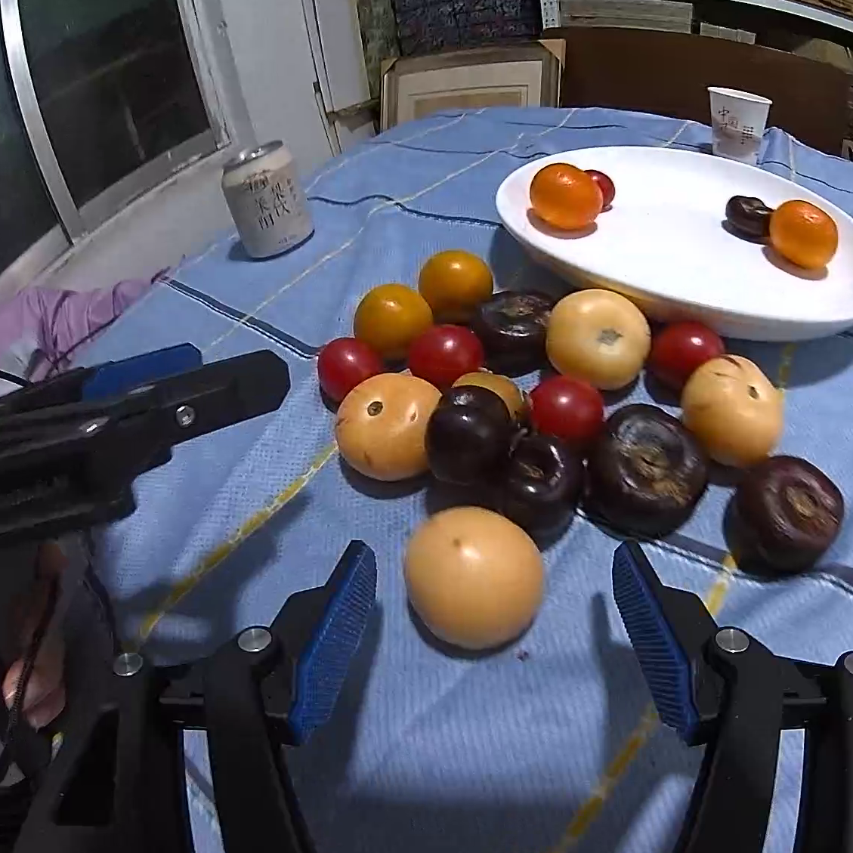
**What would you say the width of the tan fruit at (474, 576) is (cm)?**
3.8cm

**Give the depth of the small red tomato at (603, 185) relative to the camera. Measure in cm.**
27.9cm

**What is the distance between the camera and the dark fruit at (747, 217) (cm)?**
25.5cm

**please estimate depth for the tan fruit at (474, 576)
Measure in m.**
0.114m

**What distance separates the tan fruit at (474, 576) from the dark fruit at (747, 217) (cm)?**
28.7cm

